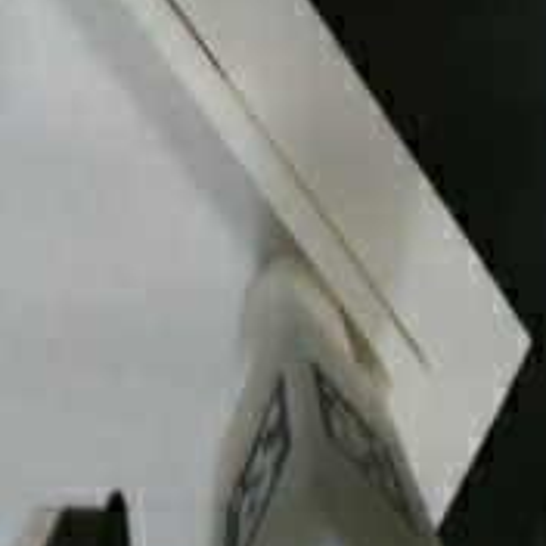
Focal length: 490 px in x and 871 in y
depth reading for the surface at (215, 184):
15 centimetres
distance between the surface at (330, 215) and the surface at (429, 141):
4 centimetres
camera range to the surface at (141, 20):
12 centimetres
shallower of the surface at (370, 454) and the surface at (330, 215):
the surface at (370, 454)
the surface at (429, 141) distance from lens:
15 centimetres
the surface at (265, 473) camera distance:
9 centimetres
